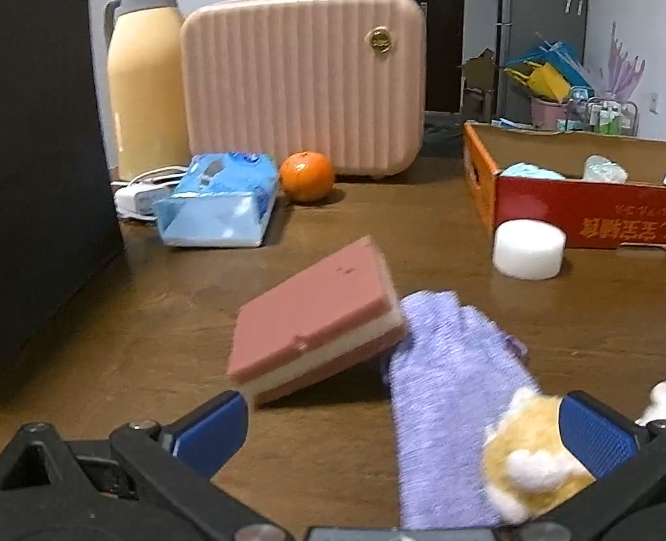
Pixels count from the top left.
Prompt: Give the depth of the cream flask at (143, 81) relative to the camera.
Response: 61 cm

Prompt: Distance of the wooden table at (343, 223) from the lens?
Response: 51 cm

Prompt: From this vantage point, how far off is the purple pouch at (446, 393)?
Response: 23 cm

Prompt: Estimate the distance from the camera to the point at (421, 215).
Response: 52 cm

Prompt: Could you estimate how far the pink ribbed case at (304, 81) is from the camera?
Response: 56 cm

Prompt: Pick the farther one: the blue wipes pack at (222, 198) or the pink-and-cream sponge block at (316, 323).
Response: the blue wipes pack

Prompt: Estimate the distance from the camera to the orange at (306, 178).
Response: 54 cm

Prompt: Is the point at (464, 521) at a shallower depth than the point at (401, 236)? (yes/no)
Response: yes

